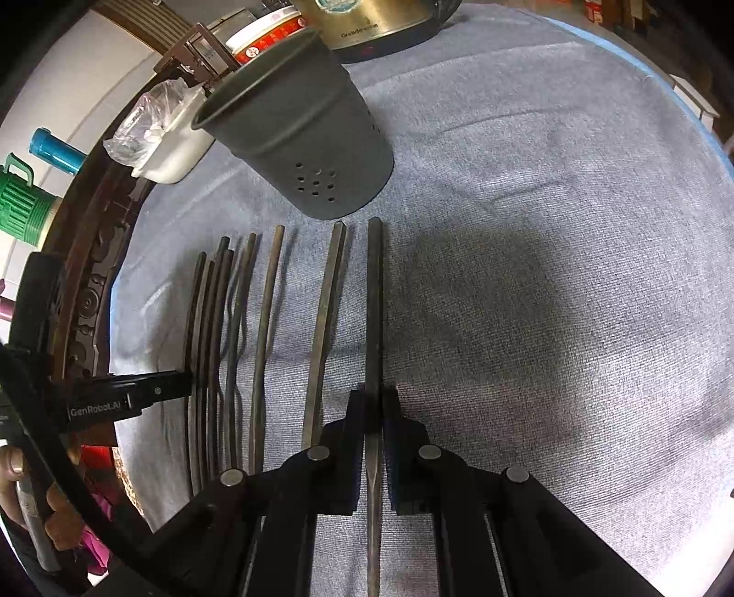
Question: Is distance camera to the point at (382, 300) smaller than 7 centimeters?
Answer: nope

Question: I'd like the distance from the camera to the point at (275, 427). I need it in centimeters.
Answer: Roughly 14.9 centimeters.

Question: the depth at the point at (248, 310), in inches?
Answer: 7.0 inches or so.

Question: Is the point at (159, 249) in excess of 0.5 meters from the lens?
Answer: nope

